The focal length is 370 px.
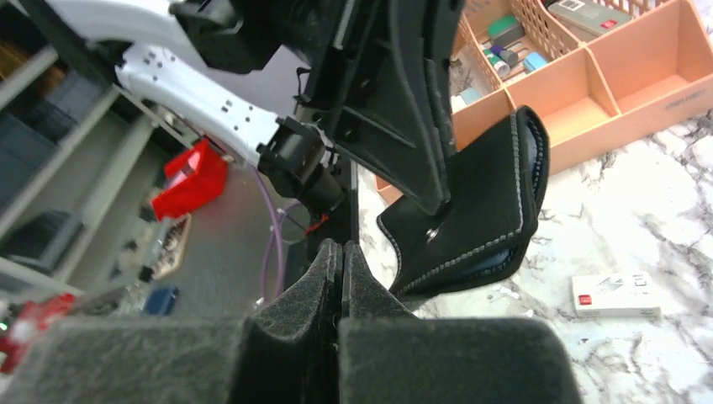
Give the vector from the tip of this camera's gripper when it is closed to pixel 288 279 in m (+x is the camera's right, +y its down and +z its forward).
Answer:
(-0.095, 0.089, 0.374)

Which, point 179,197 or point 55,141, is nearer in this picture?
point 179,197

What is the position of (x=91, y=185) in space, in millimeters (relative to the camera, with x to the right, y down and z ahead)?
(-1658, -116, 2238)

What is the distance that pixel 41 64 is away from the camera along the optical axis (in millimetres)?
2051

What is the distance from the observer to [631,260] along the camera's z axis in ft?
1.002

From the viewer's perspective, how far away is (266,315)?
0.251 ft

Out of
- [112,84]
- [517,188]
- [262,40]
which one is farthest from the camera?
[112,84]

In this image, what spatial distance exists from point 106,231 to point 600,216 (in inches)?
103.89

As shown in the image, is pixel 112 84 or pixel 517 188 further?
pixel 112 84

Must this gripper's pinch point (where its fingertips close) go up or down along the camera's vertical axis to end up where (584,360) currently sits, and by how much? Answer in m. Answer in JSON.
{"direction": "down", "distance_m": 0.104}

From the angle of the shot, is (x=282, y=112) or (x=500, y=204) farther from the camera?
(x=282, y=112)

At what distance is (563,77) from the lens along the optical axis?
0.373 metres

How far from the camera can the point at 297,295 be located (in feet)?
0.298

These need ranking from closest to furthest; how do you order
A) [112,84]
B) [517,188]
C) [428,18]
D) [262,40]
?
[517,188] → [428,18] → [262,40] → [112,84]

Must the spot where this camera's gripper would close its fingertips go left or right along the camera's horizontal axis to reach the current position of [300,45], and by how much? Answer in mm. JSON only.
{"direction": "left", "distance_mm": 33}

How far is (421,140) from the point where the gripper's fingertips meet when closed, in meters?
0.071

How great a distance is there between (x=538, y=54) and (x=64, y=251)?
7.293 ft

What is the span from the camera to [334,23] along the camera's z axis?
19.0cm

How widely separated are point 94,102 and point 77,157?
0.356 meters

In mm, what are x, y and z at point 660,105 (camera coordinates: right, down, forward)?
(278, -91, 332)

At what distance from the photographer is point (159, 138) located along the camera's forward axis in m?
2.734

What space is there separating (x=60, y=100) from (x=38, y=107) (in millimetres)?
120

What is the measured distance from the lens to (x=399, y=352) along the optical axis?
0.031 meters

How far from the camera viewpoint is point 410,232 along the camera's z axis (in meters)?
0.196

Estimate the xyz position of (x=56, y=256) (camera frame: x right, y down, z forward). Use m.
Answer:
(-1.477, 0.254, 1.764)

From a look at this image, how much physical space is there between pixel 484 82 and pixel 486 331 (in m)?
0.541

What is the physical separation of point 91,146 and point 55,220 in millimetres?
637
